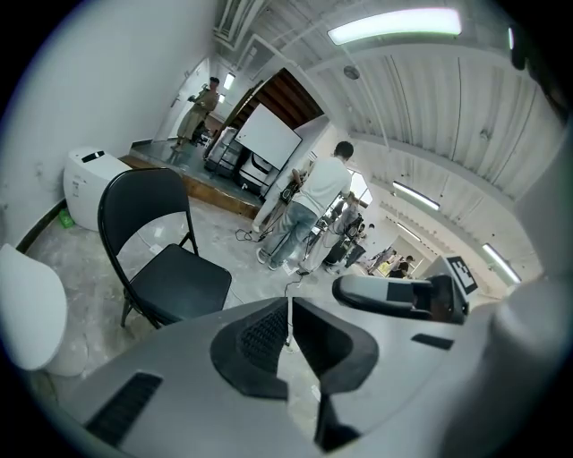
[request] How far from the camera would you say point <390, 167> is (m)?
[reply] About 2.68 m
[request] Along the viewing direction, how far away is point <182, 261> (m)?
[reply] About 0.57 m
[request] I want to know how far point <218, 217> is from the camera. In m, please.
[reply] About 1.94 m
[request] is point <345, 109> behind point <413, 223> depth-wise
Reply YES or NO.
[reply] NO
[request] From this vantage point, how far off is point <356, 211> (m)?
[reply] About 1.91 m
[request] Determine whether point <350, 217> is located at a distance greater than 1.5 m from the camera. Reply YES or NO.
[reply] YES
